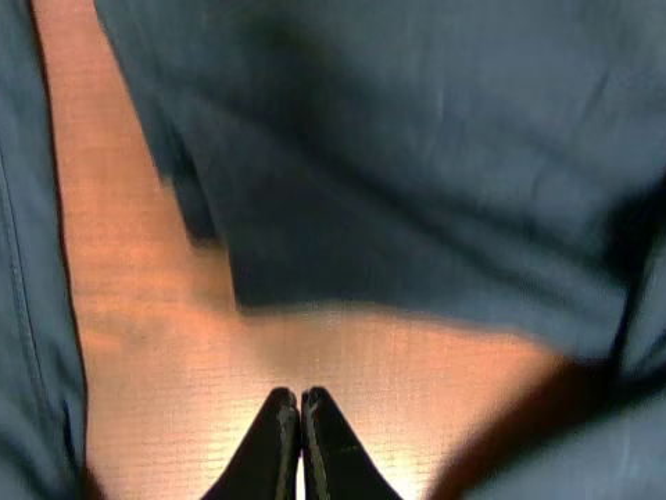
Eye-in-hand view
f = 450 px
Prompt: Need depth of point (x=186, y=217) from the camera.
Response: 19.3 cm

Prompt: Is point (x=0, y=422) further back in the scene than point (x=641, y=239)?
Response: No

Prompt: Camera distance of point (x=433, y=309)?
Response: 19.9 cm

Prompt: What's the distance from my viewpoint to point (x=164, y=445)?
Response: 18.4 cm

